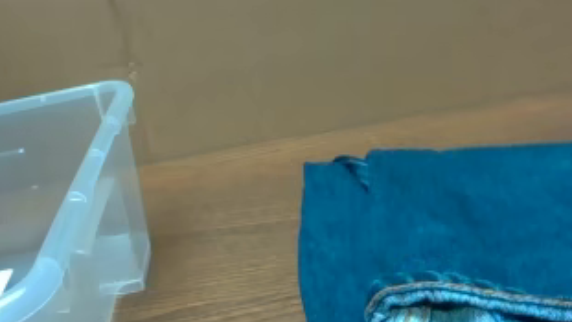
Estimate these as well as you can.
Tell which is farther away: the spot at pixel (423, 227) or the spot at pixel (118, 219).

the spot at pixel (118, 219)

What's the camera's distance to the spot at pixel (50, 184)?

460 mm

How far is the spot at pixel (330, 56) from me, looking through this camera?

607 mm

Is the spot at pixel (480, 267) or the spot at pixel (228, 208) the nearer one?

the spot at pixel (480, 267)

